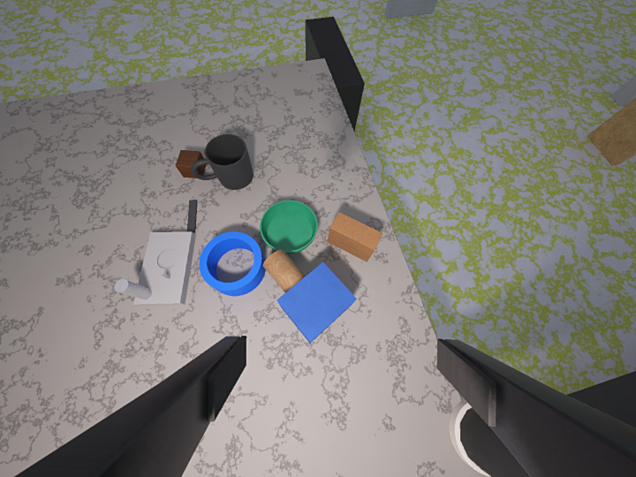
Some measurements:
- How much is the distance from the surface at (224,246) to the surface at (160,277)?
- 4.6 in.
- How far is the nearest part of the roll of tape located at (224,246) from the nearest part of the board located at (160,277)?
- 1.3 in.
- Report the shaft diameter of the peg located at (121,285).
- 0.7 in.
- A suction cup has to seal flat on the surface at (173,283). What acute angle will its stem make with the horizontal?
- 89 degrees.
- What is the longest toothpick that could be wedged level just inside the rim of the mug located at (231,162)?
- 2.7 in.
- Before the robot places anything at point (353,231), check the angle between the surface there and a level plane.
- 0 degrees.
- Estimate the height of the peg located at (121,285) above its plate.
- 2.4 in.
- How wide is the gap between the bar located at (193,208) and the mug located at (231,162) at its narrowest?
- 1.6 in.
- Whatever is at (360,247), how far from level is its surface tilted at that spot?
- 89 degrees.
